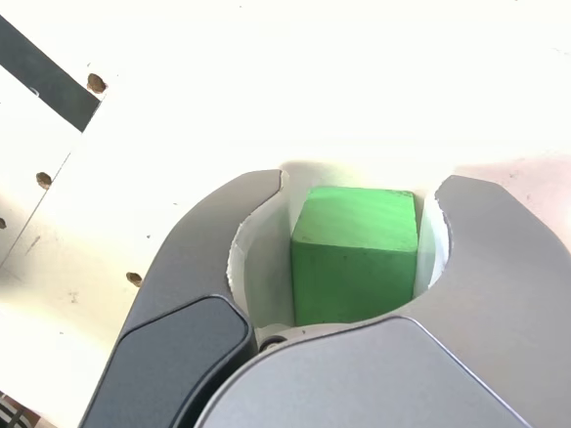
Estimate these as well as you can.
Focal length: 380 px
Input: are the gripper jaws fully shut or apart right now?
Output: The jaws are apart.
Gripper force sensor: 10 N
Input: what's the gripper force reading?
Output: The gripper force sensor reads 10 N.
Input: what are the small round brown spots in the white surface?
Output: holes in the surface
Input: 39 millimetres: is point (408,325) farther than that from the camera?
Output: Yes.
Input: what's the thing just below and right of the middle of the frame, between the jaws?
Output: a green cube
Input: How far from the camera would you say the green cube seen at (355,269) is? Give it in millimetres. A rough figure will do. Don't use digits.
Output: One hundred fourteen millimetres.
